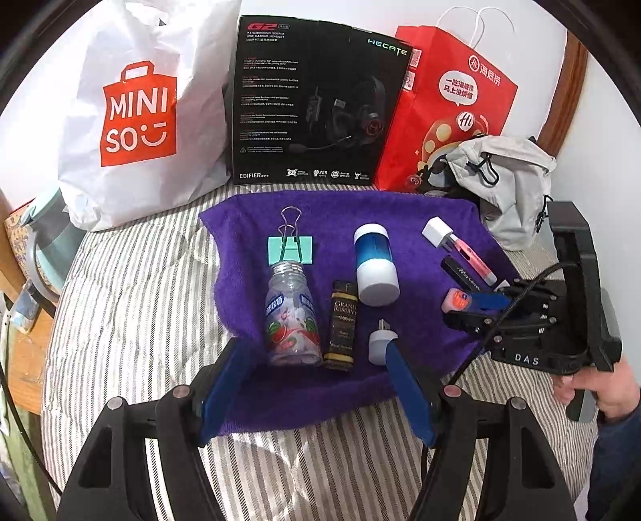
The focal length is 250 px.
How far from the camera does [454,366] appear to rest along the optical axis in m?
0.186

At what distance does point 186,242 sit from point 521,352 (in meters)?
0.324

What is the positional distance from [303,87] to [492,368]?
369 mm

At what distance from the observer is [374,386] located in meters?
0.143

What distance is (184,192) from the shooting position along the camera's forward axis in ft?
0.806

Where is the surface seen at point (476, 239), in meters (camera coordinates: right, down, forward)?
(0.229, -0.054, 0.295)

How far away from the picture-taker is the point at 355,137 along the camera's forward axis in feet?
0.948

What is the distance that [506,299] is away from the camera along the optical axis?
184 mm

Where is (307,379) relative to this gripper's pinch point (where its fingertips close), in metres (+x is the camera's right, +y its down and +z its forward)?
(-0.006, 0.039, 0.036)

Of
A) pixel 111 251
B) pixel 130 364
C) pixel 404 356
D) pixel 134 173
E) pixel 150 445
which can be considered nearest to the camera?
pixel 404 356

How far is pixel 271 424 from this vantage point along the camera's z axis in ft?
0.424

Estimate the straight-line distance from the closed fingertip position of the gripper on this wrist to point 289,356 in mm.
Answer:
33

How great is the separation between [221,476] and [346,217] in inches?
11.03

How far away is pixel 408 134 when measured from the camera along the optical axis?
28.2 centimetres

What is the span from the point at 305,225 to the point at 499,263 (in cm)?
26.0

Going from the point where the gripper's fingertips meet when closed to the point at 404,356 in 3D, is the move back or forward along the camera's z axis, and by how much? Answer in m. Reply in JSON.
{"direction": "back", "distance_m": 0.038}

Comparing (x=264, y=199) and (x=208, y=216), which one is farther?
(x=264, y=199)

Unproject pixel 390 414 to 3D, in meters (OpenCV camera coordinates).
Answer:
(0.058, 0.106, 0.163)

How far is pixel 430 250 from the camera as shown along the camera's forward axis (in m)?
0.279

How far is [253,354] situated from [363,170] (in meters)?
0.303

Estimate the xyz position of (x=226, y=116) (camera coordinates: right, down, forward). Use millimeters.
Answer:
(-107, -194, 236)

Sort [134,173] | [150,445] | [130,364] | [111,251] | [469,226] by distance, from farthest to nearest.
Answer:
[469,226] > [111,251] > [134,173] > [130,364] > [150,445]

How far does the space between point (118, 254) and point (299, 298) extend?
222mm

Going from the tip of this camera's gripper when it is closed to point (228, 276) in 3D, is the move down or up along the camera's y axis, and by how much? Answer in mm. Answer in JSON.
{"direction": "up", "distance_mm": 35}

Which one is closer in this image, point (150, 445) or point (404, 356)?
point (404, 356)

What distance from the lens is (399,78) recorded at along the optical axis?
22.3 cm

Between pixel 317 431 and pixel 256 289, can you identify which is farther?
pixel 256 289
